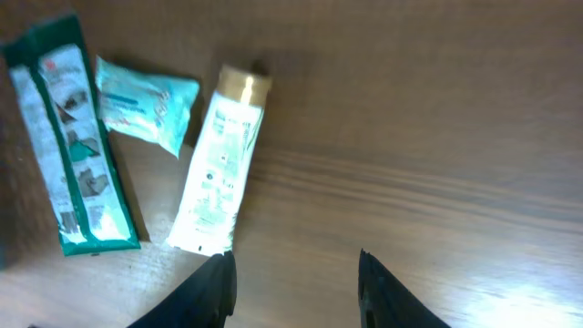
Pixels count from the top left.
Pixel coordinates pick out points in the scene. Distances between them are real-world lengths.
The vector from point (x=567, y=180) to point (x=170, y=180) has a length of 38.4 centimeters.
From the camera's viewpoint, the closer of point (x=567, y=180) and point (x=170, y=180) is point (x=567, y=180).
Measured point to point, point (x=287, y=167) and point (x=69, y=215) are 31.7 centimeters apart.
